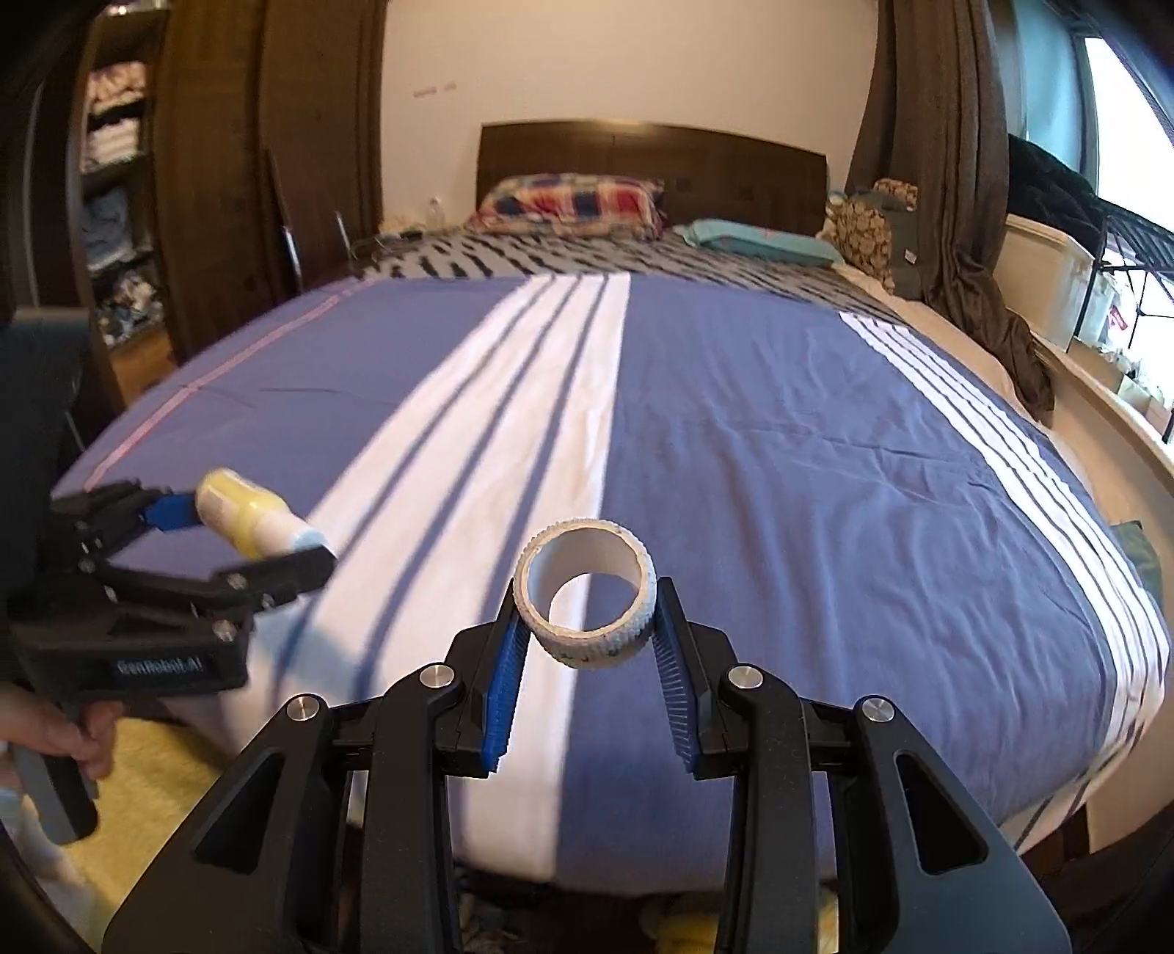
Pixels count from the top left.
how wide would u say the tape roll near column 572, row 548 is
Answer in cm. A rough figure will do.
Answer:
3 centimetres.
